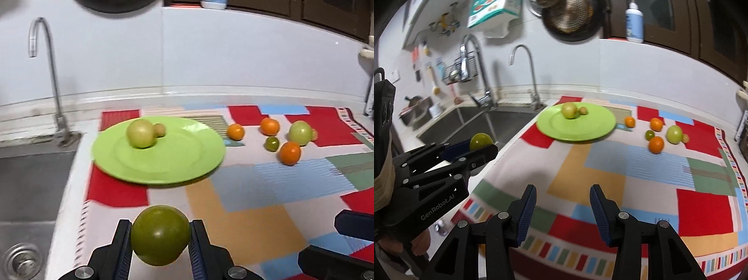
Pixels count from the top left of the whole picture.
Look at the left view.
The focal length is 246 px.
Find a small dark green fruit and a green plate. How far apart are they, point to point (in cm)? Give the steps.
Small dark green fruit: at (272, 143), depth ≈ 41.3 cm
Green plate: at (191, 149), depth ≈ 41.9 cm
Offset in the image plane ≈ 15.0 cm
Depth offset = 41.9 − 41.3 = 0.6 cm
Straight-line distance = √(offset in the image plane² + depth offset²) = √(15.0² + 0.6²) = 15.0 cm
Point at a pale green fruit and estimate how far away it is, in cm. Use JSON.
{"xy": [300, 132], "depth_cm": 42.1}
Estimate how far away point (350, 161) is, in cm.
39.1
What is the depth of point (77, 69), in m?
0.502
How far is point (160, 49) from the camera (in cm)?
50.3
